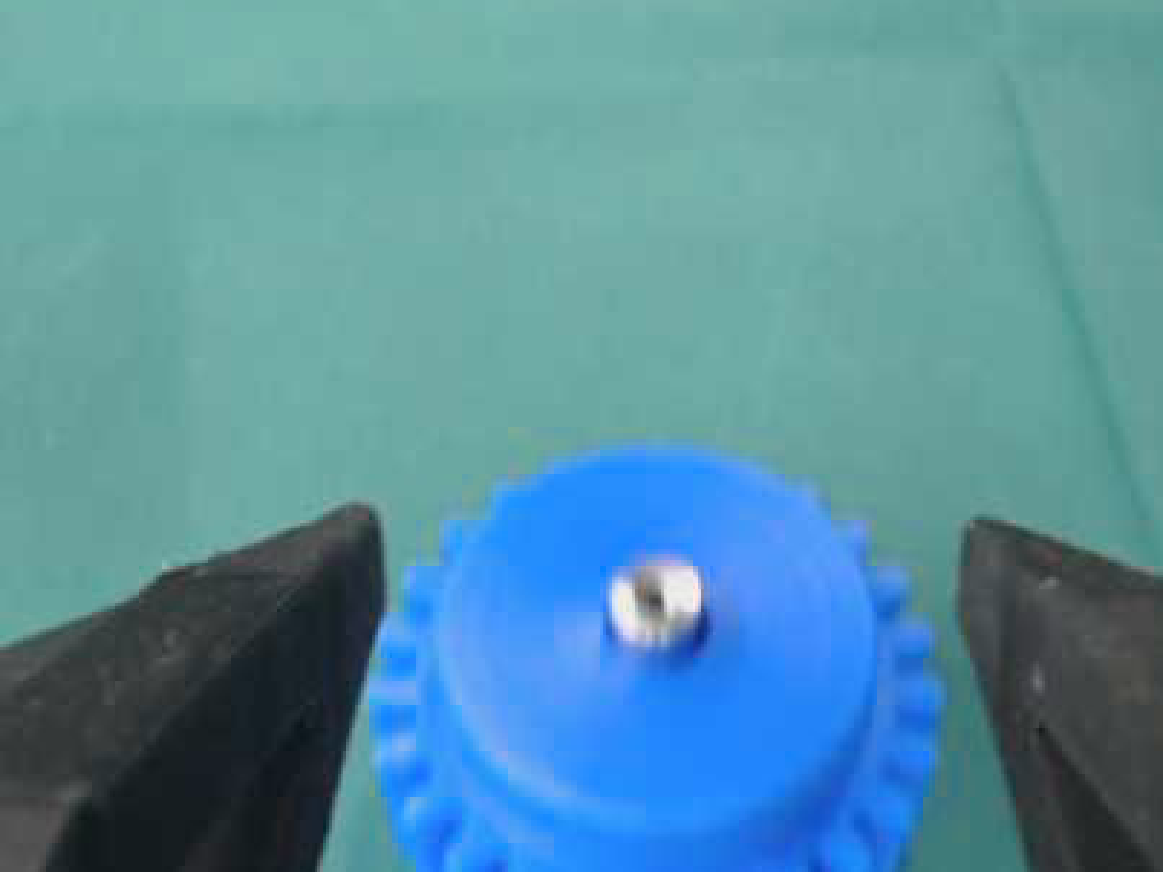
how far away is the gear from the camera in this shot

Approx. 24 centimetres

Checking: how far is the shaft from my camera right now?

Approx. 25 centimetres

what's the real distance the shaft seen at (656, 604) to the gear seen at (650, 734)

Approx. 2 centimetres

